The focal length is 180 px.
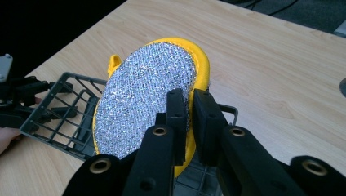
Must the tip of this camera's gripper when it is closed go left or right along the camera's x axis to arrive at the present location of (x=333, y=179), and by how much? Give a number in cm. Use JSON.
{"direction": "right", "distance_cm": 3.7}

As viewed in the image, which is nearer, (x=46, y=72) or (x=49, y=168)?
(x=49, y=168)

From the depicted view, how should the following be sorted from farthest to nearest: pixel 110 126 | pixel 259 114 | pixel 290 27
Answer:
pixel 290 27
pixel 259 114
pixel 110 126

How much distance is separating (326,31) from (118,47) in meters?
1.200

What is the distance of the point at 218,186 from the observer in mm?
196

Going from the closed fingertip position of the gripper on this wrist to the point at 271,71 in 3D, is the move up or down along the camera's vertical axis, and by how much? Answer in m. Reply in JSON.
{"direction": "up", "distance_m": 0.049}

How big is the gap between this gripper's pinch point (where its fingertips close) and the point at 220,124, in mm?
38

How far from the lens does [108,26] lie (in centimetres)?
45.7

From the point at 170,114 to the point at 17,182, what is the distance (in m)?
0.352

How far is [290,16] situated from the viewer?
3.680ft

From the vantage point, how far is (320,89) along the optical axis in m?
0.250

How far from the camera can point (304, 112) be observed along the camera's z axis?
0.785ft

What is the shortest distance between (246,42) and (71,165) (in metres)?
0.366

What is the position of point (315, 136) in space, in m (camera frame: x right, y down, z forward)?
(0.181, 0.048, 0.222)

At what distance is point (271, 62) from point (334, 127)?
0.126 metres

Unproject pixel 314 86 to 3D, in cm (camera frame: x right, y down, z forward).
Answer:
(20.5, -1.6, 25.4)

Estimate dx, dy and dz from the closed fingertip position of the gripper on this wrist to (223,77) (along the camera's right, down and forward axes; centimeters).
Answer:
(7.6, -4.1, 18.6)

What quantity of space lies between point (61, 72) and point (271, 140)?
44.1 centimetres

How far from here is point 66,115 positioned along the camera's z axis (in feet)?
0.845

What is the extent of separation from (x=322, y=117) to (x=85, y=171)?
28.5 cm

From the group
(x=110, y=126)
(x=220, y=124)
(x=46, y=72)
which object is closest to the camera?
(x=220, y=124)

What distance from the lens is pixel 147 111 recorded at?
12.0cm

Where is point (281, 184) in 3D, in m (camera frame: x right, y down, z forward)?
(0.029, 0.024, 0.048)

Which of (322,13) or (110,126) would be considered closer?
(110,126)

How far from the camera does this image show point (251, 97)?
26.8 cm

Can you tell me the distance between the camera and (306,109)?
24.1cm

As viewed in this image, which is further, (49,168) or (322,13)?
(322,13)
